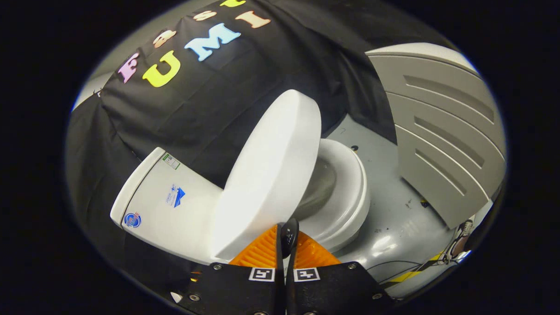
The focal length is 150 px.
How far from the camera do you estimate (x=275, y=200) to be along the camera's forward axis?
0.401ft

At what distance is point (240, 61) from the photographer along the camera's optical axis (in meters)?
0.76

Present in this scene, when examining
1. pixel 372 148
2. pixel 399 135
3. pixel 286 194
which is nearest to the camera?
pixel 286 194

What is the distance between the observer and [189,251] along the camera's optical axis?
23.3 cm

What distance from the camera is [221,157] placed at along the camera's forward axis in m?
1.03

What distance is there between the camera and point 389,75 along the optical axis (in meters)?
0.21

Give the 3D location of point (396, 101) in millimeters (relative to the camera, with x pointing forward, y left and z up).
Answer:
(259, -276, 159)

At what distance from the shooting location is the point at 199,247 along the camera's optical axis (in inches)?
10.17

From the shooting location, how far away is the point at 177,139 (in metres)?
0.89

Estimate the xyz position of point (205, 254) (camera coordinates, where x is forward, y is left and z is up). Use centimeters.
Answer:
(25.5, 18.2, -25.7)

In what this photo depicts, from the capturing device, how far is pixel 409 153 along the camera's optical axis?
324 mm

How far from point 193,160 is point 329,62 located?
123.5 cm

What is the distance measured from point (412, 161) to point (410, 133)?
4.57 inches

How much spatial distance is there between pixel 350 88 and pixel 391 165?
2.158 feet

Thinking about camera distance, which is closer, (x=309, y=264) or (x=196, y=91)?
(x=309, y=264)

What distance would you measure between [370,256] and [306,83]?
3.612 ft

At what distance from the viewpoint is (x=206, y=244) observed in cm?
28.0

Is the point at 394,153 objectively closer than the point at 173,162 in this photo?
No

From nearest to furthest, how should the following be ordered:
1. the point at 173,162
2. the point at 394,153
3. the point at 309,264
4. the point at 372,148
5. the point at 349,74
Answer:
1. the point at 309,264
2. the point at 173,162
3. the point at 394,153
4. the point at 372,148
5. the point at 349,74

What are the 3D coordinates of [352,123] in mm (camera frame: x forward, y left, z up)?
(850, -449, 248)

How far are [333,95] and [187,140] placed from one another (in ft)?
3.60

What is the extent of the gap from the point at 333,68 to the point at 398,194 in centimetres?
94.9
